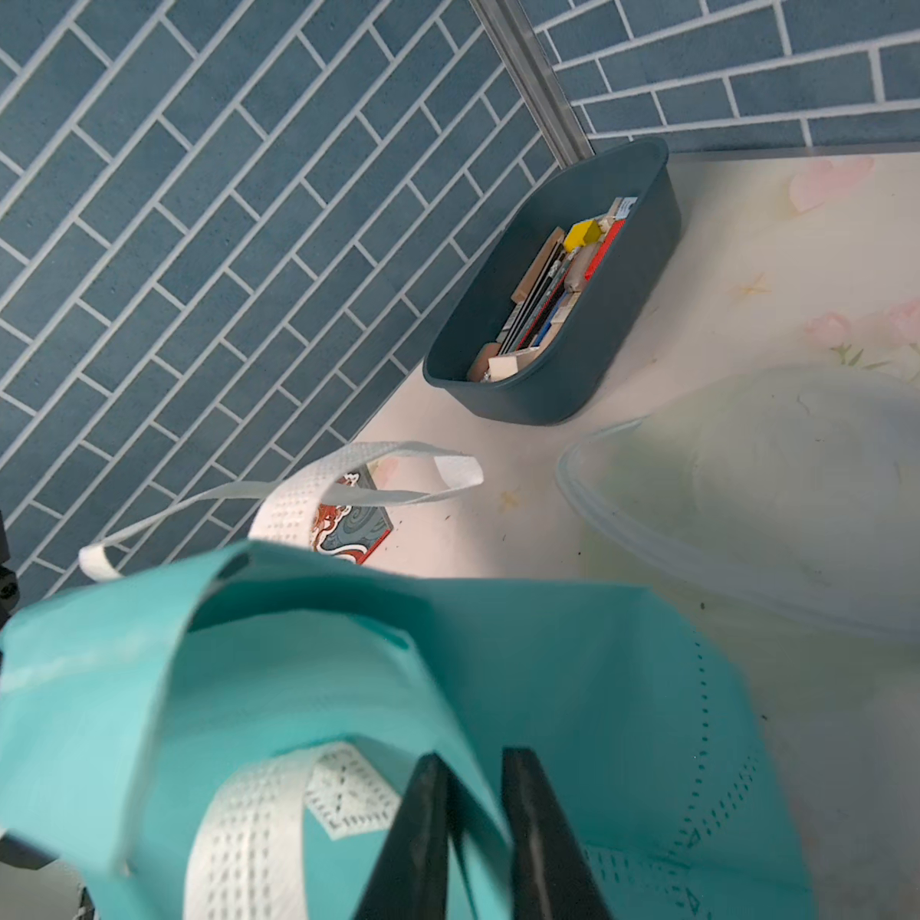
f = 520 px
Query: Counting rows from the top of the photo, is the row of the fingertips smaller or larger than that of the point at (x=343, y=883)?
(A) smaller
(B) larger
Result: A
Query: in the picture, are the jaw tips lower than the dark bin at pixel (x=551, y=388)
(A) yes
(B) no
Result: A
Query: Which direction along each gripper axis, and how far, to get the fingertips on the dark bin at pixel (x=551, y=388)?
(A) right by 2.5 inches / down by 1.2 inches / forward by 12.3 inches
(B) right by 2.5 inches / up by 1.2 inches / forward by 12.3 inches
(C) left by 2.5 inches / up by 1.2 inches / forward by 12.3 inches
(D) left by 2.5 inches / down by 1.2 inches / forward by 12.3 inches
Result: A
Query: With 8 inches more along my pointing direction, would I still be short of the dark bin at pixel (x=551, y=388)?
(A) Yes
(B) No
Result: A
